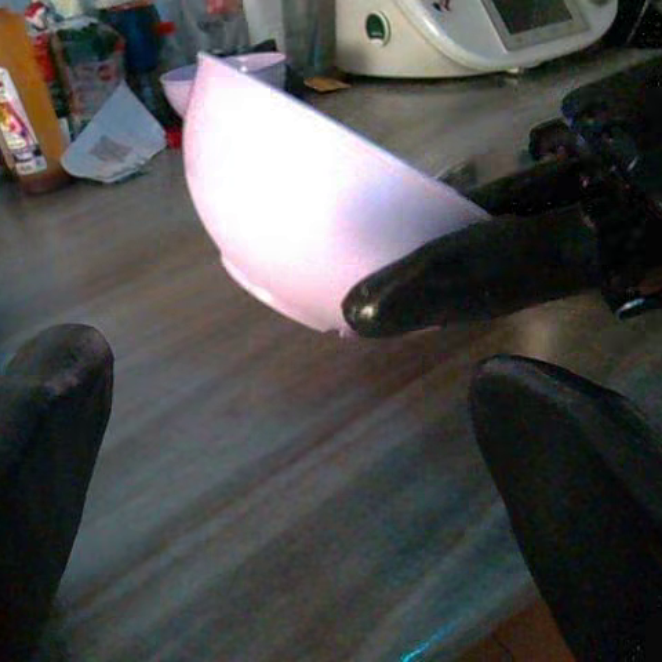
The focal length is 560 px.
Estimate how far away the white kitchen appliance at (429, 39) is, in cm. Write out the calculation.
Physical size ≈ 29.3 cm
Edges: (337, 39), (597, 39)
Size in the image = 597 - 337 = 260 px
Distance from the camera = focal length · physical size / size in the image = 560 · 29.3 / 260 = 63.1 cm
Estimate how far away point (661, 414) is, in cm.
18.4
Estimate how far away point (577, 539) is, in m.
0.073
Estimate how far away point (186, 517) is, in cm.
18.0
